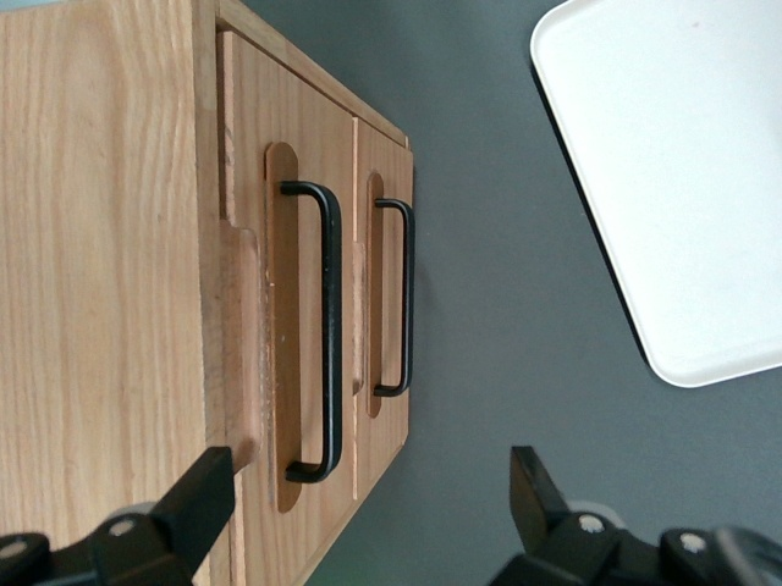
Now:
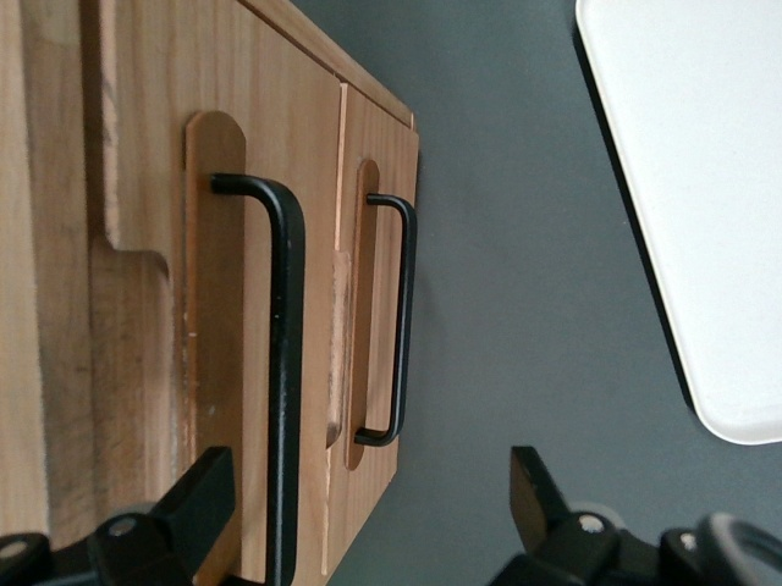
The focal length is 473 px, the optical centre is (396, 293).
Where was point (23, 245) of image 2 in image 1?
[192, 222]
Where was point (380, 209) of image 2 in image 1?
[385, 211]
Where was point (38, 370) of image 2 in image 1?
[199, 293]
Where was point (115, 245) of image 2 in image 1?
[232, 224]
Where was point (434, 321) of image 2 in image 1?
[433, 305]
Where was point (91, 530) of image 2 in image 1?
[221, 399]
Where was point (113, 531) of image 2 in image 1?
on the gripper
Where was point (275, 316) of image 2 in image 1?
[325, 270]
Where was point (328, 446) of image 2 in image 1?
[354, 394]
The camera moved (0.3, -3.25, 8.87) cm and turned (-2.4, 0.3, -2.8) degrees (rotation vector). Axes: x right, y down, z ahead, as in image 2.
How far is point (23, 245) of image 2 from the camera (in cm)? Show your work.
In image 1: (192, 222)
Lens distortion: small
With the camera's turn undone = (192, 222) rotated by (2.4, -0.3, 2.8) degrees = (192, 191)
Parallax in x = 192 − 23 = 169 px
Pixels from centre = 192 − 396 = -204 px
Depth = (focal length × move right − pixels from centre × move ahead) ÷ parallax = (473 × 0.3 − (-204) × 8.87) ÷ 169 = (141.9 − (-1809.48)) ÷ 169 = 1951.38 ÷ 169 = 11.5 cm
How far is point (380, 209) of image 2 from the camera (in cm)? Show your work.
In image 1: (385, 211)
Lens distortion: small
With the camera's turn undone = (385, 211) rotated by (2.4, -0.3, 2.8) degrees = (387, 190)
Parallax in y = 190 − 209 = -19 px
Pixels from centre = 190 − 293 = -103 px
Depth = (focal length × move down − pixels from centre × move ahead) ÷ parallax = (473 × (-3.25) − (-103) × 8.87) ÷ (-19) = (-1537.25 − (-913.61)) ÷ (-19) = -623.64 ÷ (-19) = 32.8 cm
